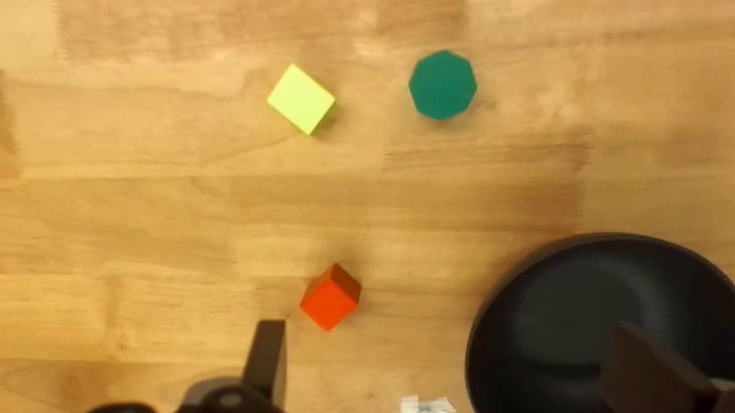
**Question:** Can you estimate how wide the boxy yellow block @ (298,97) actually is in centimeters?
**Answer:** Approximately 3.4 cm.

**Question:** With the gripper opened to 5 cm, will the green block @ (442,83) fit between the fingers?
**Answer:** Yes.

